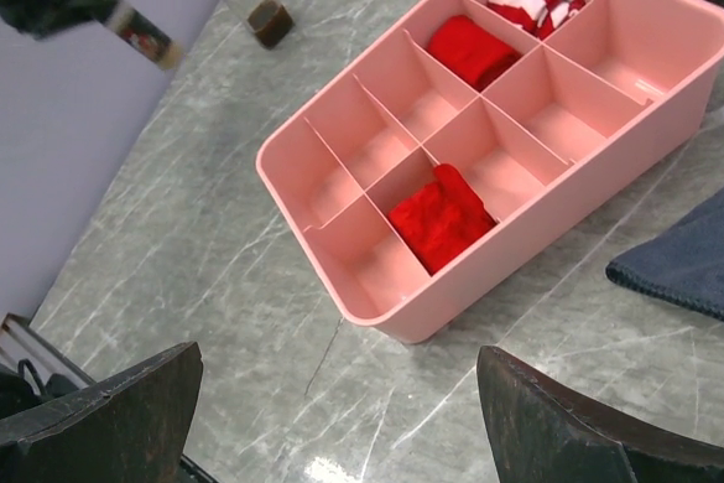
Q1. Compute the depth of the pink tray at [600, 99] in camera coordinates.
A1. 13.8 inches.

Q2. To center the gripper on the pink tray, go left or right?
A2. Right.

